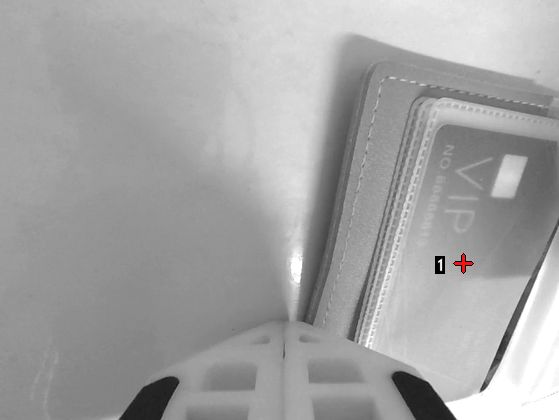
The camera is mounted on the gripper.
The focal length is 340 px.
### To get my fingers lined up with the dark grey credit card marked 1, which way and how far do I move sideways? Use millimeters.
right: 48 millimeters

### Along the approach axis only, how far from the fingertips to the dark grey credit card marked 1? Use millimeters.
8 millimeters

